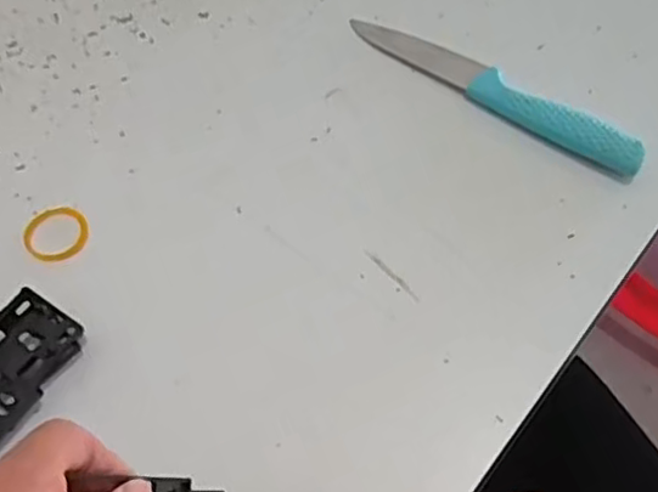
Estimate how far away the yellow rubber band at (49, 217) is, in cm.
37.2
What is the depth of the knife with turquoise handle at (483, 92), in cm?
39.7
